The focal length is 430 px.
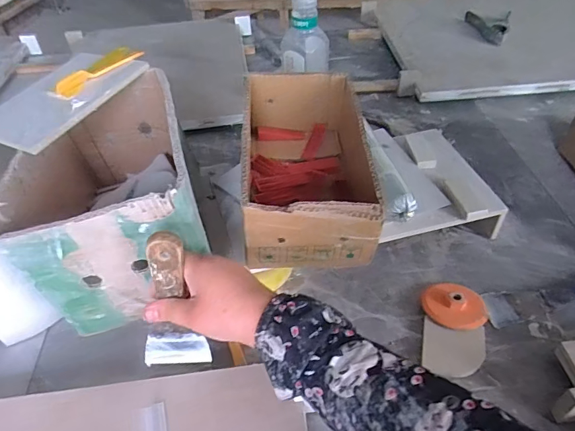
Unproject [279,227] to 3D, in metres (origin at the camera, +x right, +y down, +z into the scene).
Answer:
(-0.009, 0.012, 0.443)

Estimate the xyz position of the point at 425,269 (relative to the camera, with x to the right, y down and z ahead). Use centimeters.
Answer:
(19.1, 7.5, 59.5)

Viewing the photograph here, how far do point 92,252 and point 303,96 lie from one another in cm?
36.3

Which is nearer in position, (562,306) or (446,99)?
(562,306)

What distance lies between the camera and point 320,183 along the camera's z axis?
57.0 centimetres

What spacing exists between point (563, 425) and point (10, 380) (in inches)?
24.38

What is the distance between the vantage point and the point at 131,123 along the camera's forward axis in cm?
59.2

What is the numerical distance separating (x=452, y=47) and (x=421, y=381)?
0.84m

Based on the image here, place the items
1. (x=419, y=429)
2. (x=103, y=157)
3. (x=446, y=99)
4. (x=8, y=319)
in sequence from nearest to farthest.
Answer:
(x=419, y=429)
(x=8, y=319)
(x=103, y=157)
(x=446, y=99)

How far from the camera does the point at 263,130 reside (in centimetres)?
64.6

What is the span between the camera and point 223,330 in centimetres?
36.8

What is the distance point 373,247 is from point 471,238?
21.8 cm

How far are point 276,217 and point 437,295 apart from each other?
9.87 inches

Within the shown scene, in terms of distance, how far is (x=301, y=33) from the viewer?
0.72m

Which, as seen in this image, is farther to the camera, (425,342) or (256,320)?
(425,342)

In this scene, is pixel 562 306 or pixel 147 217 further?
pixel 562 306

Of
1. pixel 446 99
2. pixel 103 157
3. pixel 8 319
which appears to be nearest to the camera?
pixel 8 319

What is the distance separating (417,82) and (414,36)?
0.23 metres

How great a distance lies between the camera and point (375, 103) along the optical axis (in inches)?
34.97

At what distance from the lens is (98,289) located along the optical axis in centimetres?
43.7

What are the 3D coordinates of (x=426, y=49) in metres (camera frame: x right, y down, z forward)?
(0.311, -0.370, 0.960)

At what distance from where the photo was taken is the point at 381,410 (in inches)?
11.77

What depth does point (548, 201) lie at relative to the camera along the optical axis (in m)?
0.65
